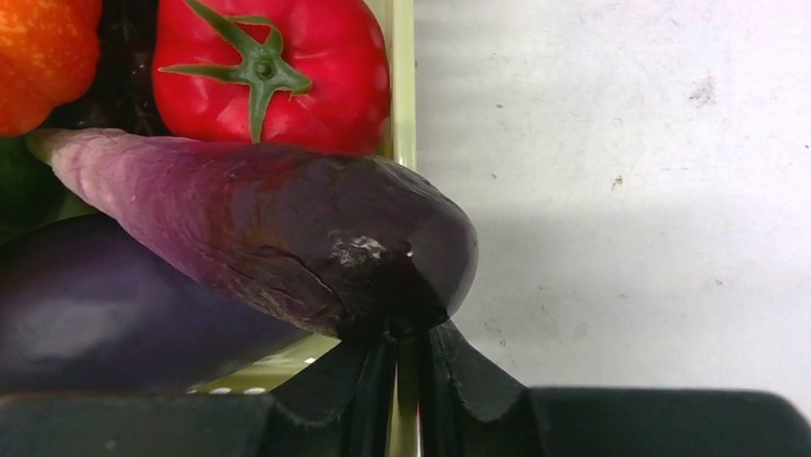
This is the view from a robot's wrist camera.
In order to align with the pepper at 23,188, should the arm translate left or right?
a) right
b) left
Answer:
b)
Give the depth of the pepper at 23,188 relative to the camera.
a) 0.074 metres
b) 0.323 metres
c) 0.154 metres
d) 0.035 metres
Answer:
c)
